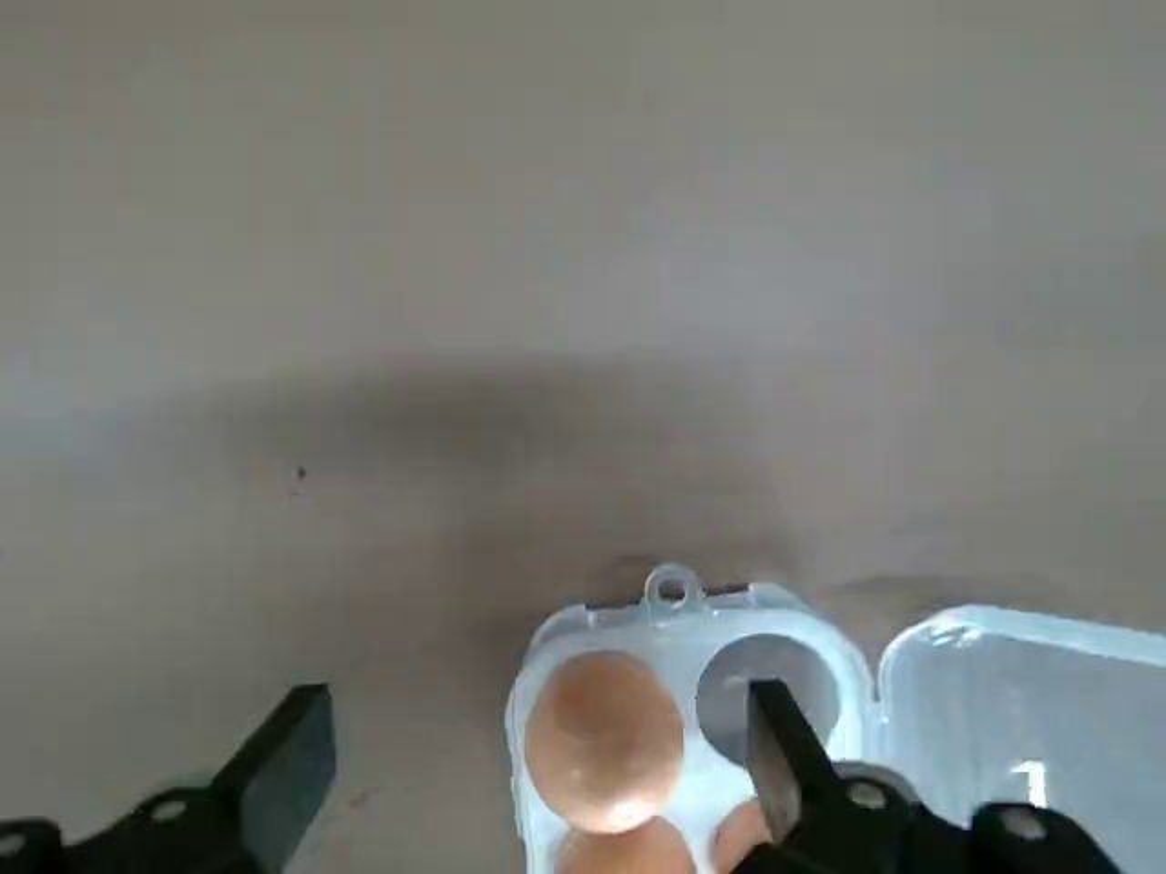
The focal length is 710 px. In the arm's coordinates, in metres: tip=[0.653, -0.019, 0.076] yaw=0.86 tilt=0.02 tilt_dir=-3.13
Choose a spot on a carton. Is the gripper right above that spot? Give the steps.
Carton: at (707, 625)
Going straight down, the gripper lands at: (563, 586)
Offset right in the picture ≈ 0.042 m
Offset up in the picture ≈ -0.003 m
Picture right, in the arm's axes = (cos(yaw), sin(yaw)) = (cos(0.86), sin(0.86)) = (0.652, 0.758)
Picture up, in the arm's axes = (-sin(yaw), cos(yaw)) = (-0.758, 0.652)
Move = offset right · picture right + offset up · picture up = 0.042 · (0.652, 0.758) + (-0.003) · (-0.758, 0.652) = (0.030, 0.030) m
Goal = tip + move = (0.653, -0.019) + (0.030, 0.030) = (0.683, 0.011) m
Length of the move = √(0.030² + 0.030²) = 0.042 m
Lined up (within 0.02 m)? 0.042 ≥ 0.02, so no
